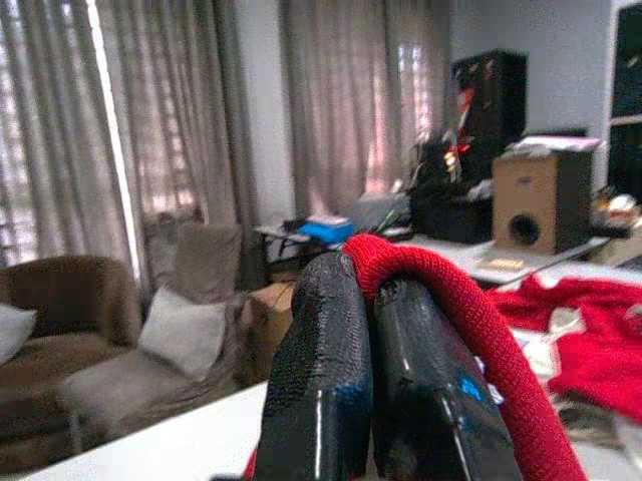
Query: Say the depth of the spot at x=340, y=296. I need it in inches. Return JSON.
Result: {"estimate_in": 2.9}
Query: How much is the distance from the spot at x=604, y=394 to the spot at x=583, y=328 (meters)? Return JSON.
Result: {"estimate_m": 0.211}
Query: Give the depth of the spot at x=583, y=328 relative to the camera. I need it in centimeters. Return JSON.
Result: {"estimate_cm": 70.1}
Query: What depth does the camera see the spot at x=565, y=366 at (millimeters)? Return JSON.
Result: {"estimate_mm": 590}
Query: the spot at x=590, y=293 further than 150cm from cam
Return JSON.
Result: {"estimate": false}
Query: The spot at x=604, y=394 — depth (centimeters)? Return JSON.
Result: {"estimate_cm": 51.6}
